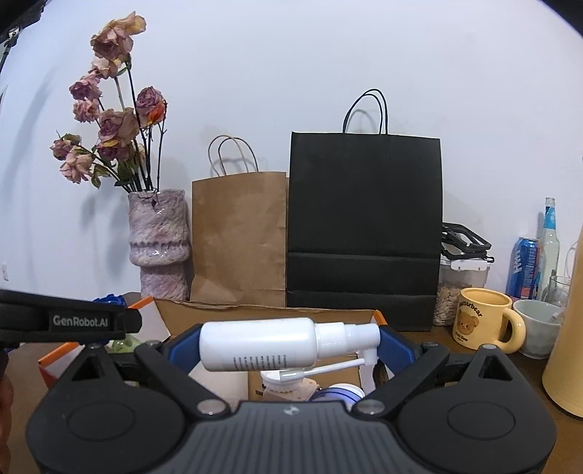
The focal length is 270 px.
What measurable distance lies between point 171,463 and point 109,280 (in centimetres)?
81.3

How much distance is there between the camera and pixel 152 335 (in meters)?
0.347

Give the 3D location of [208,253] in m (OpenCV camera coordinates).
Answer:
(-0.168, -0.020, 0.527)

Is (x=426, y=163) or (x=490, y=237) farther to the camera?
(x=490, y=237)

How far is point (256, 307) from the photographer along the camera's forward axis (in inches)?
14.20

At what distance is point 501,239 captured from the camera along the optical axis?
1.569 ft

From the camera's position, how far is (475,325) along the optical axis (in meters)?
0.336

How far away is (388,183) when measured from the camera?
0.397m

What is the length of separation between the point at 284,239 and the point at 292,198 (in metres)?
0.086

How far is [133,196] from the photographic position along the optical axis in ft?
1.483

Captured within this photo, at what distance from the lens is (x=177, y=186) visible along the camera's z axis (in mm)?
571

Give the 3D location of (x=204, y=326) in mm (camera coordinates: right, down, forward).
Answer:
(-43, 30, 125)

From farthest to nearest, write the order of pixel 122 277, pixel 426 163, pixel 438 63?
1. pixel 122 277
2. pixel 438 63
3. pixel 426 163

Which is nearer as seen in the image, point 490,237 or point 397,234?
point 397,234

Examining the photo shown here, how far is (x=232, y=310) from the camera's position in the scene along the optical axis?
36.6cm

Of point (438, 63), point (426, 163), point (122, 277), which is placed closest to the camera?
point (426, 163)

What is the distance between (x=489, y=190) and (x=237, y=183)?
0.537 meters

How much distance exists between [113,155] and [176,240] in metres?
0.213

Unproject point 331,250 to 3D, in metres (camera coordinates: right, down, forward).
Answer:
(0.061, -0.021, 0.432)

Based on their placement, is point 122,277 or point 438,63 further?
point 122,277

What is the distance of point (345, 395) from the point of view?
222 millimetres

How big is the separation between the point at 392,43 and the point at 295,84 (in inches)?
9.94

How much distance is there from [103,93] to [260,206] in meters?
0.661
